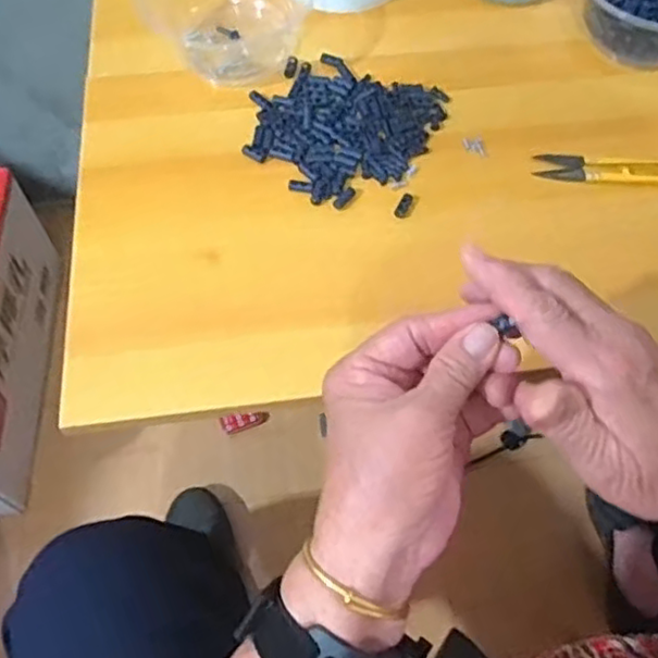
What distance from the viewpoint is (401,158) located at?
51.0 cm

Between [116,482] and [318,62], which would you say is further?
[116,482]

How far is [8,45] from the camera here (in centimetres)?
85.2

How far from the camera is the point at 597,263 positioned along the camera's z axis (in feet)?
1.534

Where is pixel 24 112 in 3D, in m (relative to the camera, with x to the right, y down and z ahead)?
(-0.393, -0.285, 0.940)

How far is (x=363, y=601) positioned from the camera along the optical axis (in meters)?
0.273

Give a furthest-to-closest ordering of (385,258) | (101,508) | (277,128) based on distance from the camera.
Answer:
(101,508)
(277,128)
(385,258)

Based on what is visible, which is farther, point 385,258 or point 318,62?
point 318,62

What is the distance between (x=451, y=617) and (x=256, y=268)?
0.529 metres

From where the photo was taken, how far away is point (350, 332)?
0.453m

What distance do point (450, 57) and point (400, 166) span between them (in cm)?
12.0

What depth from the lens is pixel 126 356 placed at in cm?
45.1

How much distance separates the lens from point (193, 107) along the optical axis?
536 mm

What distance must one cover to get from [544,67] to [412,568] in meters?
0.422

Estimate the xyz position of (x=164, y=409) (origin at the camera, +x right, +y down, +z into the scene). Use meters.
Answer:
(-0.096, 0.046, 0.436)

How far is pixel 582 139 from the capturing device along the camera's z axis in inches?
20.25

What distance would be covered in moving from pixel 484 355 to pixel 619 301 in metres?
0.216

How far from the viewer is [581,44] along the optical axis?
55.2 cm

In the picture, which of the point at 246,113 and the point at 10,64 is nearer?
the point at 246,113

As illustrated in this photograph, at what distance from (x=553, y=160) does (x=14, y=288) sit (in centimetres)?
66.5

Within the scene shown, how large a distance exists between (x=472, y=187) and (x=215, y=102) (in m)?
0.205

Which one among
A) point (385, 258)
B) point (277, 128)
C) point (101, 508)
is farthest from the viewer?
point (101, 508)

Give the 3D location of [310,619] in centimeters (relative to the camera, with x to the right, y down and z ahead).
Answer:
(-0.6, 10.7, 27.2)
